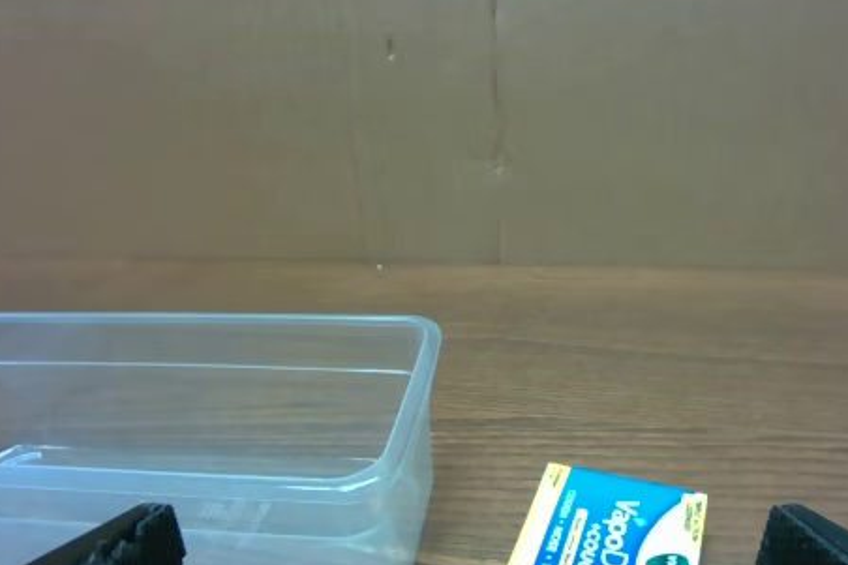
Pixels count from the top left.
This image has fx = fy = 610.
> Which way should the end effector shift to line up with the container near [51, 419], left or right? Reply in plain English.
The container? left.
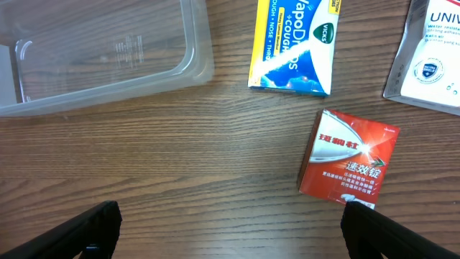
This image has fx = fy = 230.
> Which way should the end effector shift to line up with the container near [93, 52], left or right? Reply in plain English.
The container near [93, 52]? left.
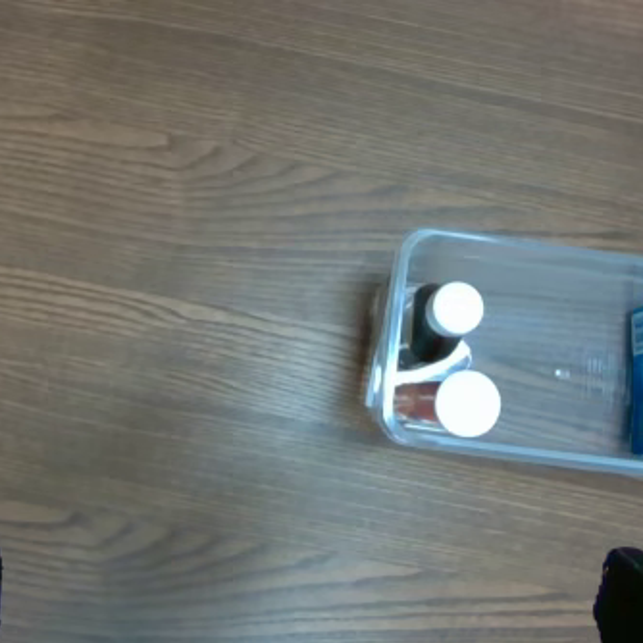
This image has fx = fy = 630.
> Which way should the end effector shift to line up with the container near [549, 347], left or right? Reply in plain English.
The container near [549, 347]? right.
